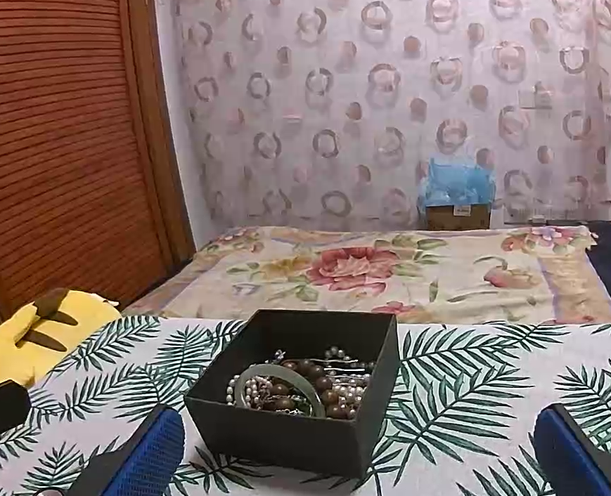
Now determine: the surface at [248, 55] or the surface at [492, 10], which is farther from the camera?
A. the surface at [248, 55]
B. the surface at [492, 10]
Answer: A
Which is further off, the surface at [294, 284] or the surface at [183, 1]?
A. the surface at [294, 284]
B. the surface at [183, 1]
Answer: B
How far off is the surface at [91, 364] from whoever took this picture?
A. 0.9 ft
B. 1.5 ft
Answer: B
